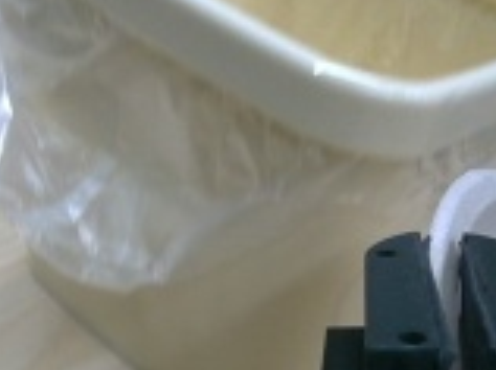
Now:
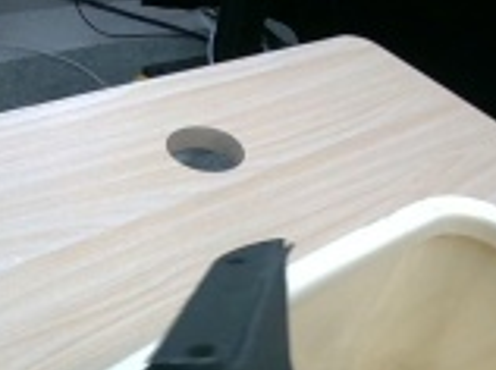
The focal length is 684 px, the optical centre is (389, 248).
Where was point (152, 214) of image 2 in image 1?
hidden
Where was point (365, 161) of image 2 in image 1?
hidden
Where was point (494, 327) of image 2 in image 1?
out of view
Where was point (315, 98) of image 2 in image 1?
out of view
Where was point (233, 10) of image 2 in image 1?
out of view
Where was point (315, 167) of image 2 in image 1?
hidden
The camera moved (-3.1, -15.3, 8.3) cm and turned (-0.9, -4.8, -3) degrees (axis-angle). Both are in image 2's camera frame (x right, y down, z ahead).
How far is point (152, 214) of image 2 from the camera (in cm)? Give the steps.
Same point in image 1: hidden, so can't triangulate
Depth ≈ 38.2 cm
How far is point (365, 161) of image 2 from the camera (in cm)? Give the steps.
Same point in image 1: hidden, so can't triangulate
Depth ≈ 48.3 cm
